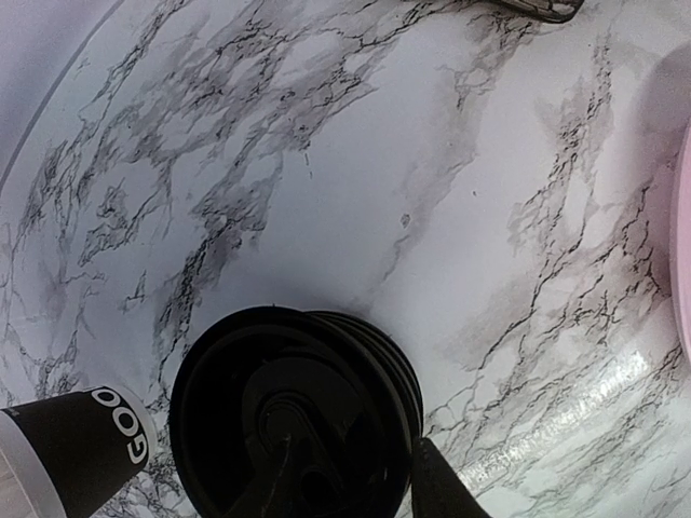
distance from camera to the black paper cup at (x=70, y=448)? No need to be exact. 14 centimetres
how far away is the surface at (x=91, y=335) from the camera in this shot
No need to be exact. 21 centimetres
Depth order question: does the surface at (x=190, y=484) come after the surface at (x=525, y=219) going away from the camera? (yes/no) no
what depth is the surface at (x=203, y=280) at
No need to be exact. 19 centimetres
Would you say the surface at (x=534, y=334) lies more than 6.1 centimetres from where the camera is? (yes/no) yes
what is distance between the surface at (x=525, y=219) and the black paper cup at (x=70, y=448)
No need to be exact. 26 centimetres
